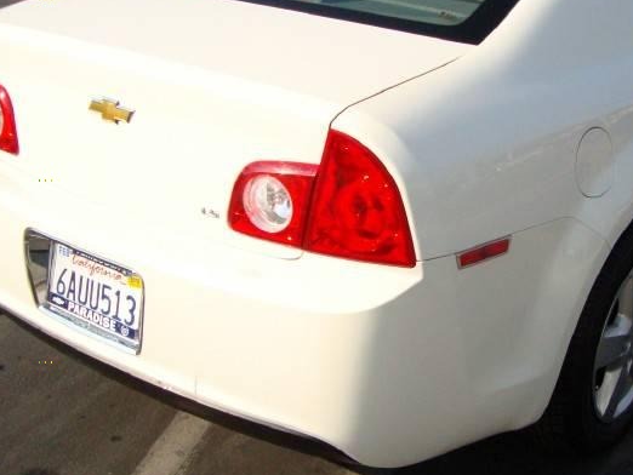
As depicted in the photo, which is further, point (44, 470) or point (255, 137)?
point (44, 470)

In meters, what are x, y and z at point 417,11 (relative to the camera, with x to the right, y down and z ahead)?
(0.29, -0.64, 3.29)

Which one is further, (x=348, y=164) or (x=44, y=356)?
(x=44, y=356)

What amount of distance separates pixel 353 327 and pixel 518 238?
0.50 meters

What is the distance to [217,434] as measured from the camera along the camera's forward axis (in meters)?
3.69

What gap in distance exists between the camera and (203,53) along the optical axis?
9.75 feet

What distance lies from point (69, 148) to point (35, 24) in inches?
16.8

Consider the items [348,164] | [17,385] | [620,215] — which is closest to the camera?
[348,164]

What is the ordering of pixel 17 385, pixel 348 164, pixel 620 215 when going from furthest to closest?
pixel 17 385
pixel 620 215
pixel 348 164

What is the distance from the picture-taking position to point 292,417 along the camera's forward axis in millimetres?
2762

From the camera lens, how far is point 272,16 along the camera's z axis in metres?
3.28

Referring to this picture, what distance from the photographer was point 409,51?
3.00 metres

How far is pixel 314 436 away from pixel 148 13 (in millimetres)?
1312

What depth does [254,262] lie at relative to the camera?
9.06 feet

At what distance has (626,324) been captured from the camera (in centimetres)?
347

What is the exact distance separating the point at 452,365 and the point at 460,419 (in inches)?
7.0

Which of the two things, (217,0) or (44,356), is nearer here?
(217,0)

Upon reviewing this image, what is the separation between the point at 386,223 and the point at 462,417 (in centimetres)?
57

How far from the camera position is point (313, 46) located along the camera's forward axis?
9.93ft

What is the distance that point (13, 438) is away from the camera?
3618 mm

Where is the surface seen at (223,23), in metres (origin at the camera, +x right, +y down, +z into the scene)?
(-0.25, -0.58, 3.21)

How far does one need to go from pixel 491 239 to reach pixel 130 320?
0.92m

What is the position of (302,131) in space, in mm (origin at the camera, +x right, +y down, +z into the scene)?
(-31, -242, 2673)
